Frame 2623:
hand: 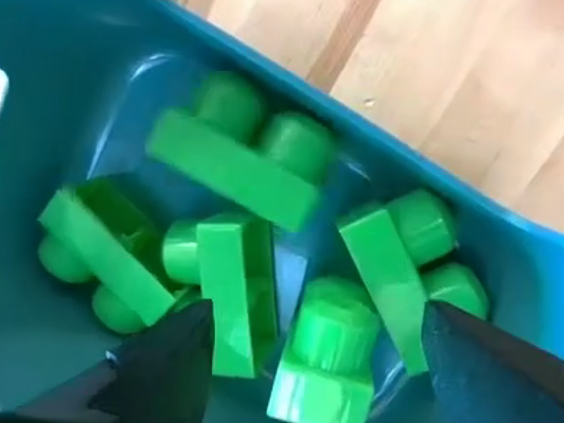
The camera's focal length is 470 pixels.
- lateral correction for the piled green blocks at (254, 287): left
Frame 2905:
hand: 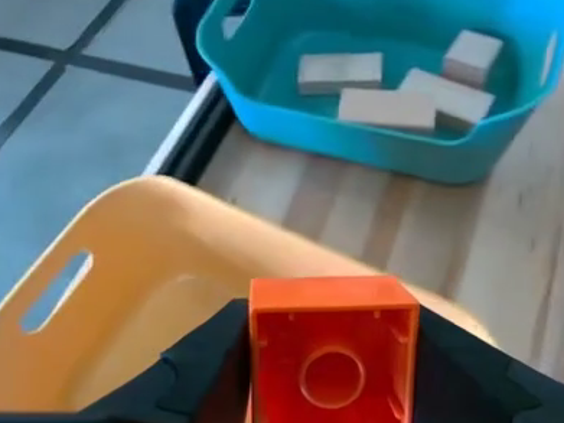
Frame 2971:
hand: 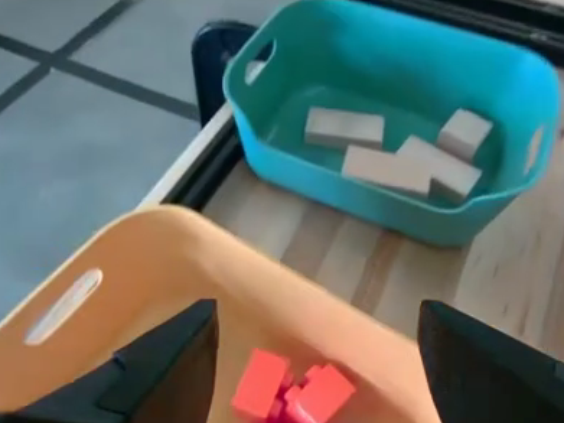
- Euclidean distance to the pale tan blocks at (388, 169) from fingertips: 0.233 m
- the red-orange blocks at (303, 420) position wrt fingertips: 0.001 m to the left, 0.106 m down, 0.090 m forward
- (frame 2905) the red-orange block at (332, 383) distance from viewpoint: 0.092 m
